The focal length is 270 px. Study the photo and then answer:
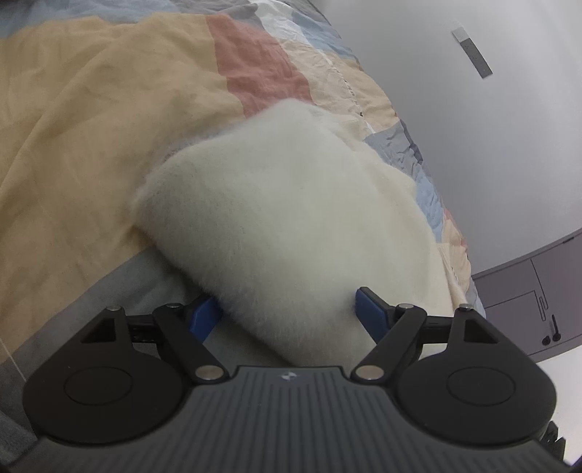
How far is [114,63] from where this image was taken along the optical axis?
5.19 inches

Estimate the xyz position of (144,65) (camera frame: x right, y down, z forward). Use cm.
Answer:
(-11.0, -12.4, 15.8)

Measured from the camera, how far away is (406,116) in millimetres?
1529

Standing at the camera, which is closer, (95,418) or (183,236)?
(95,418)

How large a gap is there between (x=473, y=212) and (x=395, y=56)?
1.15 meters

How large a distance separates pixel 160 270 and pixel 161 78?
0.15 metres

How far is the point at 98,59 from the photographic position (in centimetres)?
12.0

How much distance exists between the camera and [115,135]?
13.2cm

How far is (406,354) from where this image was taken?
0.07 m

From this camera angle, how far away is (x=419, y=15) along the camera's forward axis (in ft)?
3.77

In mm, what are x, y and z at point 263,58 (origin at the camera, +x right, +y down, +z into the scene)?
(-36, -228, 313)

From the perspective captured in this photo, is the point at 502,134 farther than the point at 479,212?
No

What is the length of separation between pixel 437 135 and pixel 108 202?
1803mm

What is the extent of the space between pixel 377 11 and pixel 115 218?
1909 mm

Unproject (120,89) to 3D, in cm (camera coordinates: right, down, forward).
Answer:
(-11.5, -9.5, 14.1)

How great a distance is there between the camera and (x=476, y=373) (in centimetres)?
5.1

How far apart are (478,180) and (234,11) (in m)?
1.75

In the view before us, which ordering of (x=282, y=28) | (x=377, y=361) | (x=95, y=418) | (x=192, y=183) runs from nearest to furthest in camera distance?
(x=95, y=418)
(x=377, y=361)
(x=192, y=183)
(x=282, y=28)

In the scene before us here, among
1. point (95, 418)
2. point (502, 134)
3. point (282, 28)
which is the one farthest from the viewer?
point (502, 134)

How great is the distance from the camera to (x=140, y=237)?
132 mm

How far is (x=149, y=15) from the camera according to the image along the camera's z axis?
0.661 feet

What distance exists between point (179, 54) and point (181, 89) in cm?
5.0

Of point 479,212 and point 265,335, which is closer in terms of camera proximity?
point 265,335
